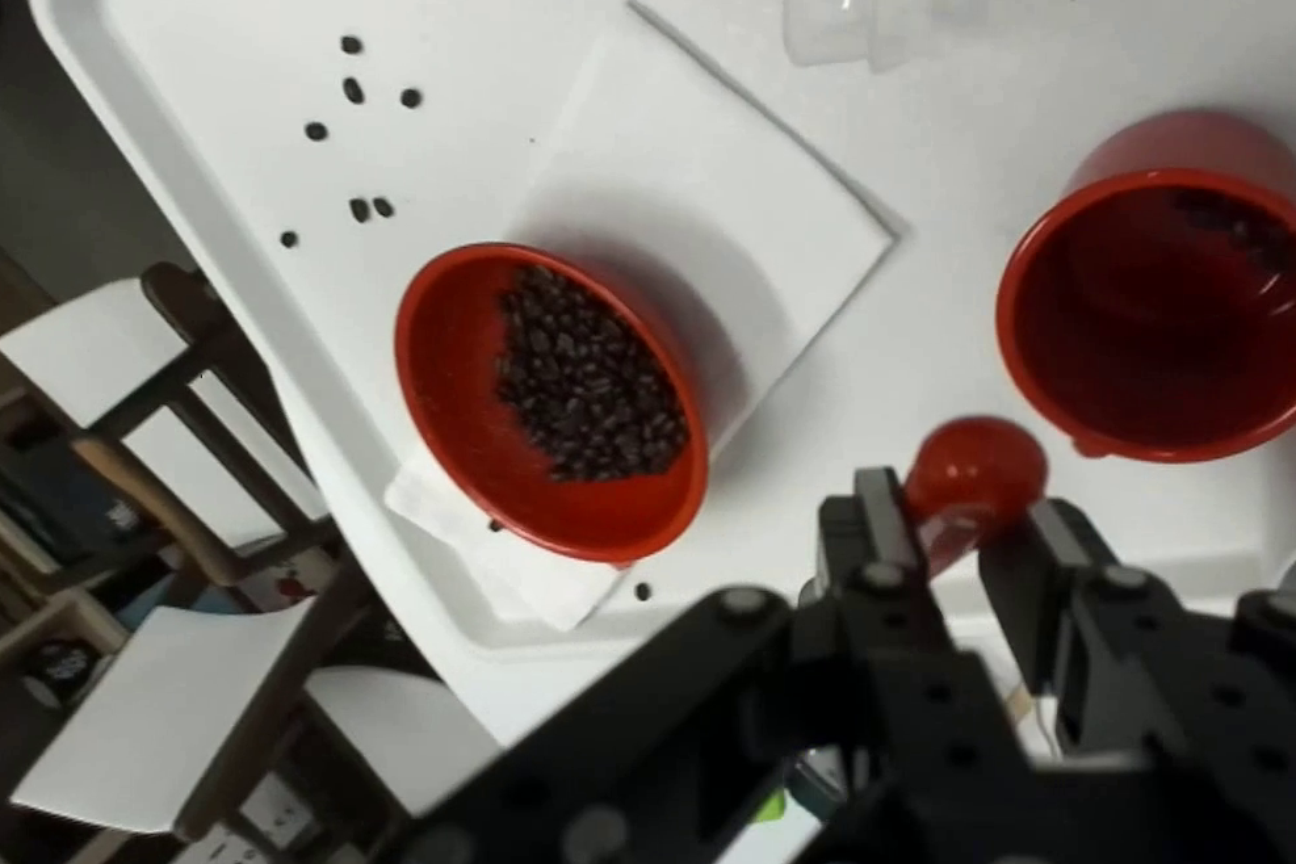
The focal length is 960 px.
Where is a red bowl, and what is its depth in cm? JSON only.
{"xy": [454, 378], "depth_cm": 46.2}
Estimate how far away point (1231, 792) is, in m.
0.086
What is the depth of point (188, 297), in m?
1.104
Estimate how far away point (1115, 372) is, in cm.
30.9
